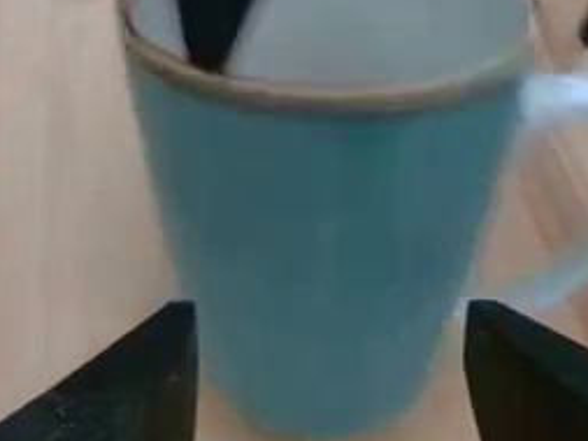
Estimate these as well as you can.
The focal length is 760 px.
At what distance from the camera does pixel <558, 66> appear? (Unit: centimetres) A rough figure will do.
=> 37 cm
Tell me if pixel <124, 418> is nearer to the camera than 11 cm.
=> Yes
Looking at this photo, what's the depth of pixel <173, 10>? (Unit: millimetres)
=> 186 mm
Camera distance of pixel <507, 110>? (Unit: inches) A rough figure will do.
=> 6 in
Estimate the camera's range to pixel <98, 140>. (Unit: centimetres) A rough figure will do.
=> 31 cm
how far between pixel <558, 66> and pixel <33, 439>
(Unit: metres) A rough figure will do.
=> 0.35 m
